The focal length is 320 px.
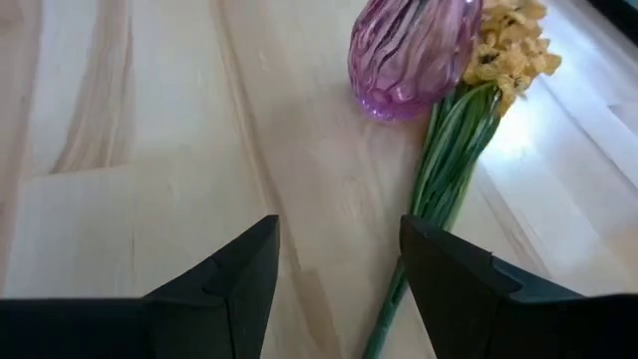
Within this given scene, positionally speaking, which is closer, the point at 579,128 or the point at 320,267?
the point at 320,267

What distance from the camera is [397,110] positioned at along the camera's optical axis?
174 millimetres

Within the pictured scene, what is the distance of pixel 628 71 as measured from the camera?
10.45 inches

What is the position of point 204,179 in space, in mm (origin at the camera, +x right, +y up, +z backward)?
(-52, -1, -149)

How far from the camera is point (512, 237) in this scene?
163 mm

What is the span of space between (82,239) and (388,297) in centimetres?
12.5

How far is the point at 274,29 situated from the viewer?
21.4cm

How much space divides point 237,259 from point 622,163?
0.840 feet

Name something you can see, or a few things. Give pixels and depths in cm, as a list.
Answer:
- yellow flower spray (454,170): 16.3 cm
- purple vase (414,50): 14.6 cm
- bench (131,120): 15.8 cm

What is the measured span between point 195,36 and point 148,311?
0.200 meters

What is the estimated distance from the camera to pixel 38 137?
14.5 centimetres

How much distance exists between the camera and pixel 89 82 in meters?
0.165

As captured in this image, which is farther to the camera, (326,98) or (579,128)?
(579,128)

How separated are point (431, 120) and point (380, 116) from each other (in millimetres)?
28

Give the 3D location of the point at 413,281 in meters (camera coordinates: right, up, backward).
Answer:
(0.029, -0.032, -0.097)

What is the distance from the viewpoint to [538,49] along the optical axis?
0.717ft

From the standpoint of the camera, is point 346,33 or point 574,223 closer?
point 574,223

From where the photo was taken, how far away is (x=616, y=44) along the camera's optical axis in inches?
11.24
